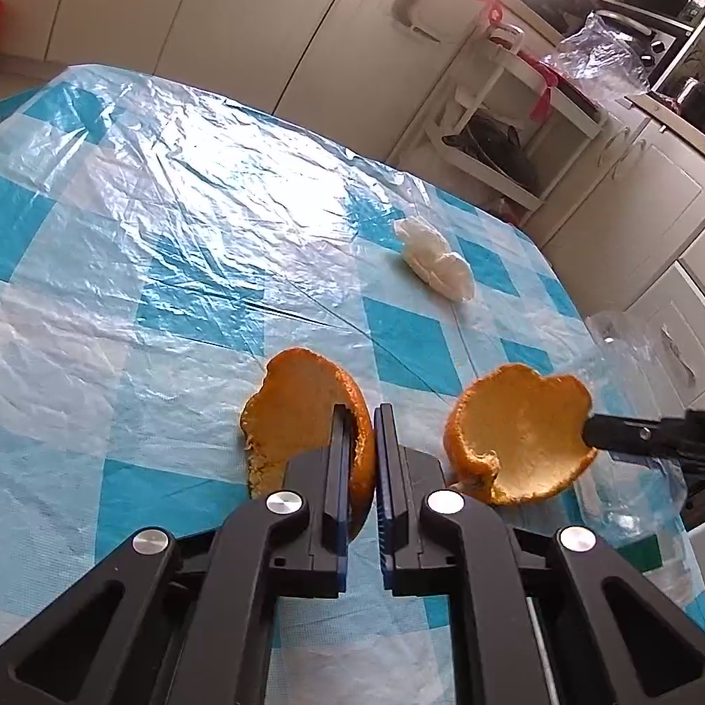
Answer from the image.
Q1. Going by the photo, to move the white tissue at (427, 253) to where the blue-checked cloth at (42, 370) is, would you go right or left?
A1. Left.

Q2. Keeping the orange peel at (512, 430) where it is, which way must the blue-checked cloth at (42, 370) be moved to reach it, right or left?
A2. Right.

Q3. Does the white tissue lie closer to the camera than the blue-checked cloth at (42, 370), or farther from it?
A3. Farther.

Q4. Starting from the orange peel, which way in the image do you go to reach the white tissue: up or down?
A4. Up.

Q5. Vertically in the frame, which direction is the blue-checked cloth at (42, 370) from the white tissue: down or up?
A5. Down.

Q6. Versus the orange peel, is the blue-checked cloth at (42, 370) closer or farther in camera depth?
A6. Closer.

